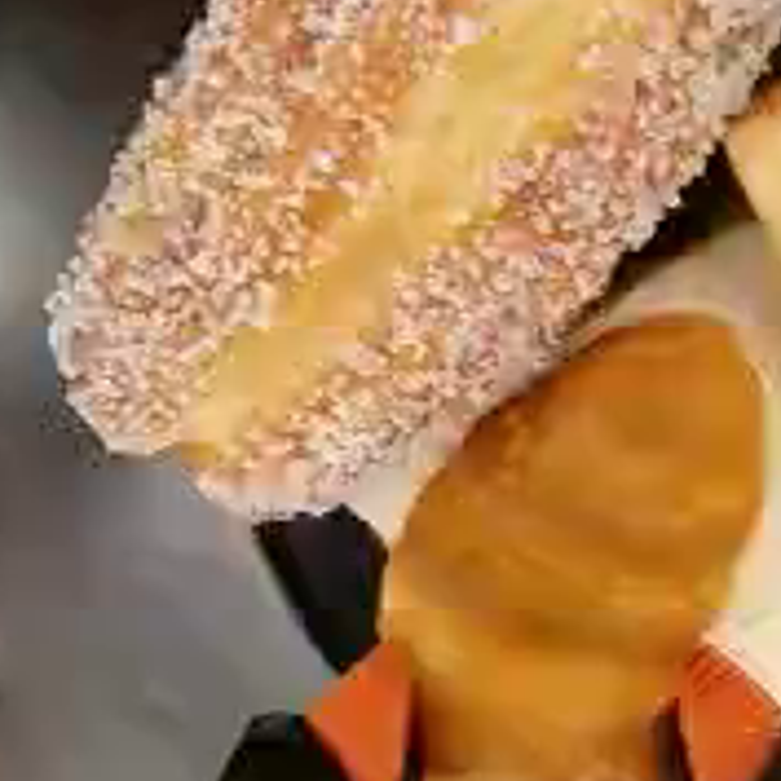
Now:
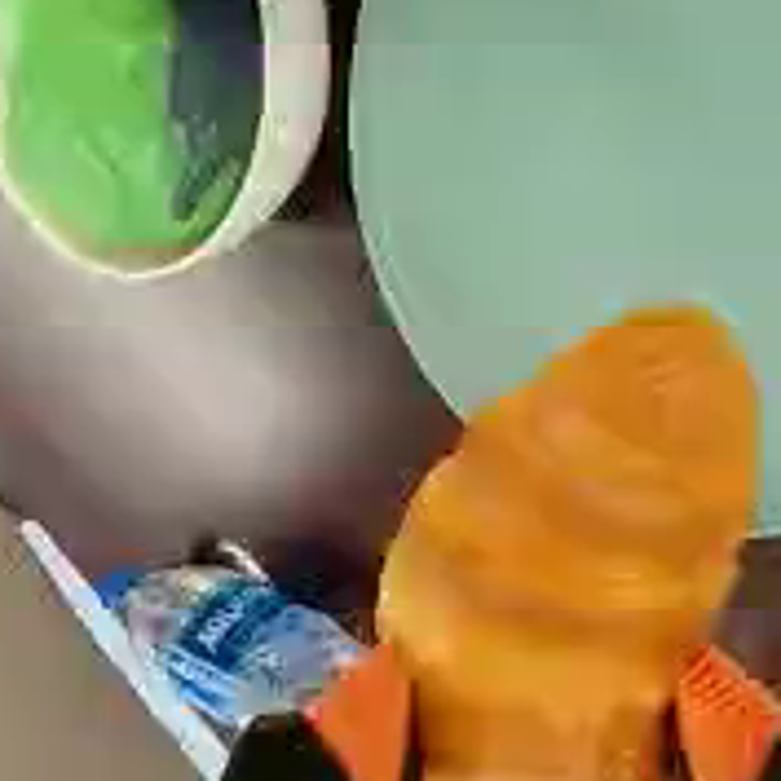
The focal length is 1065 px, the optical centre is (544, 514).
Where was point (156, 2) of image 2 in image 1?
out of view
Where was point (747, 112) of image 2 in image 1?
out of view
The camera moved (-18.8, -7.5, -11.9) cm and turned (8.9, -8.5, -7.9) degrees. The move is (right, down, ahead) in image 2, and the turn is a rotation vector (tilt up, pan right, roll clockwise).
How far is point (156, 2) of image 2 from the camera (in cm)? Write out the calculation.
In image 1: out of view, so can't triangulate
Depth by eye ≈ 33.9 cm
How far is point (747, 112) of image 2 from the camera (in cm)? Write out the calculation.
In image 1: out of view, so can't triangulate
Depth by eye ≈ 33.5 cm
